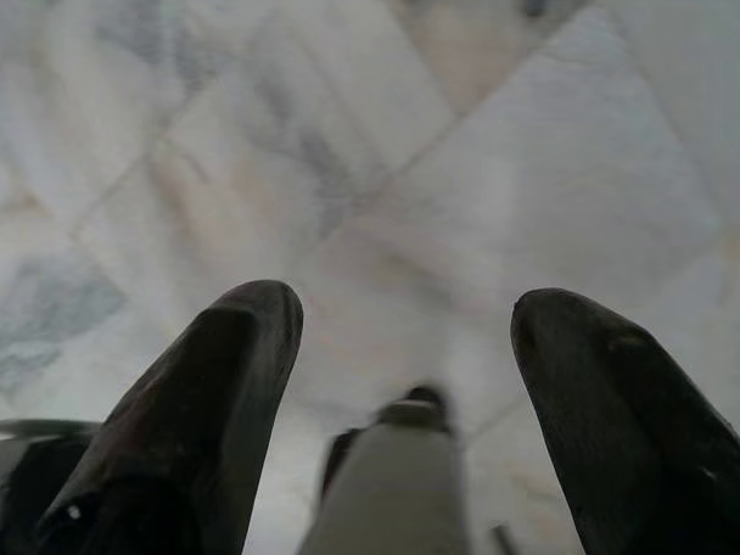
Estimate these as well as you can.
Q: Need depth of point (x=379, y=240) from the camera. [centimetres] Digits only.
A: 63.5
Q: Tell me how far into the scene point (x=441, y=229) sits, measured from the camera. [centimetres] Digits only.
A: 62.5
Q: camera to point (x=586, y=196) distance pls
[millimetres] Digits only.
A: 608
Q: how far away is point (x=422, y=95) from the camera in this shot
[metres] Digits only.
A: 0.635
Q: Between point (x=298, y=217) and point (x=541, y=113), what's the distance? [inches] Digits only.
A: 13.5
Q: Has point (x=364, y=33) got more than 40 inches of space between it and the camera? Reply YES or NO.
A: NO
